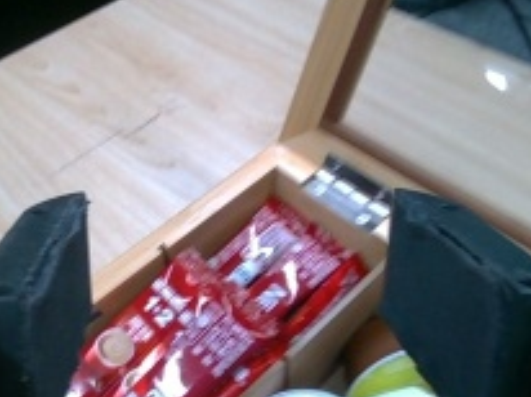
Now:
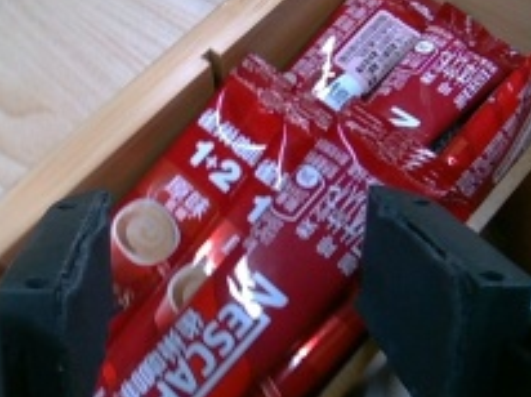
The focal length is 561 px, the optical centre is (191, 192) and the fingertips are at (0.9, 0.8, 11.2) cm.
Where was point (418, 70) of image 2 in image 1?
[291, 262]
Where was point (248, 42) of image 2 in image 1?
[187, 240]
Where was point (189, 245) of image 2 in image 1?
[138, 356]
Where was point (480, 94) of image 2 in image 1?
[323, 279]
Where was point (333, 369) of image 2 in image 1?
out of view
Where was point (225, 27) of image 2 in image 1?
[174, 229]
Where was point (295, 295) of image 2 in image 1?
[189, 386]
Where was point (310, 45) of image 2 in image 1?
[229, 241]
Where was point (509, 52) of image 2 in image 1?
[343, 255]
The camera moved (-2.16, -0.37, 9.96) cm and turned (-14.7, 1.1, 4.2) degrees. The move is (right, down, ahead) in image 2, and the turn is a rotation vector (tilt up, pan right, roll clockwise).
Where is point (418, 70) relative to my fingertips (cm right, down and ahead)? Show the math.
Same point in image 1: (291, 262)
Lens distortion: small
With the camera's turn undone = (291, 262) rotated by (14.7, -1.1, -4.2) degrees = (280, 110)
Shift in x = 280 − 418 = -138 px
Pixels from centre = 280 − 191 = 89 px
Depth = (focal length × move right − pixels from centre × move ahead) ÷ shift = (561 × (-2.16) − 89 × 9.96) ÷ (-138) = (-1211.76 − 886.44) ÷ (-138) = -2098.2 ÷ (-138) = 15.2 cm
Right of the camera = (x − centre x) × depth ÷ focal length = (418 − 191) × 15.2 ÷ 561 = 6.2 cm
Down from the camera = (y − centre y) × depth ÷ focal length = (70 − 192) × 15.2 ÷ 561 = -3.3 cm
From the fingertips = (right, down, depth) − fingertips = (6.2, -3.3, 15.2) − (0.9, 0.8, 11.2) = (5.3, -4.1, 4.0) cm
Would the fingertips close on that exact spot? no
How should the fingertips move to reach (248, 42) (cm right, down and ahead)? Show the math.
Same point in image 1: (187, 240)
Lens distortion: small
With the camera's turn undone = (187, 240) rotated by (14.7, -1.1, -4.2) degrees = (174, 96)
Shift in x = 174 − 248 = -74 px
Pixels from centre = 174 − 191 = -17 px
Depth = (focal length × move right − pixels from centre × move ahead) ÷ shift = (561 × (-2.16) − (-17) × 9.96) ÷ (-74) = (-1211.76 − (-169.32)) ÷ (-74) = -1042.44 ÷ (-74) = 14.1 cm
Right of the camera = (x − centre x) × depth ÷ focal length = (248 − 191) × 14.1 ÷ 561 = 1.4 cm
Down from the camera = (y − centre y) × depth ÷ focal length = (42 − 192) × 14.1 ÷ 561 = -3.8 cm
From the fingertips = (right, down, depth) − fingertips = (1.4, -3.8, 14.1) − (0.9, 0.8, 11.2) = (0.5, -4.6, 2.9) cm
Would the fingertips close on that exact spot? no
